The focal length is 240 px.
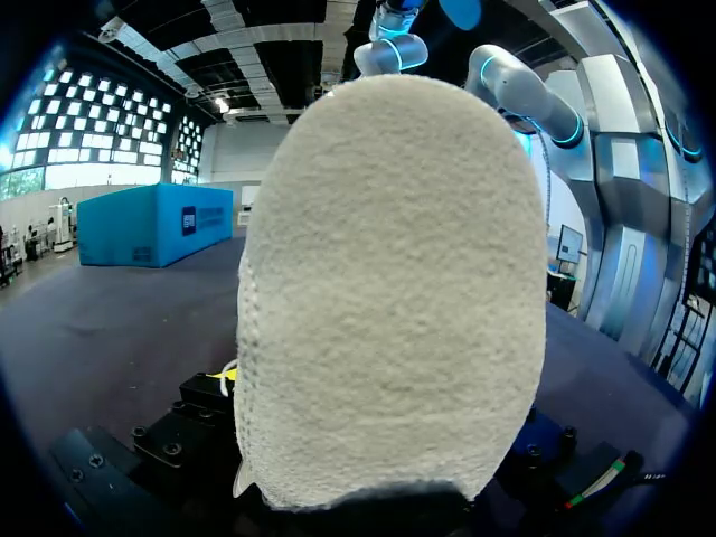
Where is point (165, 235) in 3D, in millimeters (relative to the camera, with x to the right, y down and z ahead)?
(-317, -64, 296)

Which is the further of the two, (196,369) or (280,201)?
(196,369)

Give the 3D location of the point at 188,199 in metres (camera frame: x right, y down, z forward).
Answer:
(-0.323, -0.144, 0.357)

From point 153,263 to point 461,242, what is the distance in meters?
0.428

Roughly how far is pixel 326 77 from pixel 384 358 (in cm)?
673.1

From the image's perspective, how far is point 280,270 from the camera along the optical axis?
4.3cm

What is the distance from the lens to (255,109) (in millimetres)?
5184

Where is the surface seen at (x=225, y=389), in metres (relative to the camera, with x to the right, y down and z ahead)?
(-0.042, 0.037, 0.061)

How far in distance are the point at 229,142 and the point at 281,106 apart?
73.89 inches

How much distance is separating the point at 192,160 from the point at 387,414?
7.894 m

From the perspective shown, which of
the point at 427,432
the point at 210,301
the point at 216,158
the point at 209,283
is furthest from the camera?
the point at 216,158

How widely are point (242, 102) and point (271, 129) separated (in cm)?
133.8

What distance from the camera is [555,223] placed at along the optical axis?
2.182 meters

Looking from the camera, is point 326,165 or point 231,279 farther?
point 231,279

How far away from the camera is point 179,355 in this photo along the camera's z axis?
0.128 metres

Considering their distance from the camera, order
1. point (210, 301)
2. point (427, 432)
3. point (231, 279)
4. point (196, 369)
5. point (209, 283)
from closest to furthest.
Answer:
point (427, 432) → point (196, 369) → point (210, 301) → point (209, 283) → point (231, 279)

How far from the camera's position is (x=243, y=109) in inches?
199.84

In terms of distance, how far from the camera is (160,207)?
0.271m

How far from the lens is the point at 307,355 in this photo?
0.040 meters

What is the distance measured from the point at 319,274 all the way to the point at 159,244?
39.7 cm

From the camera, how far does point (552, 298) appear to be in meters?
1.718

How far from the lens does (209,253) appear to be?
0.414 metres

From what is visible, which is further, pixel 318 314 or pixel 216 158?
pixel 216 158
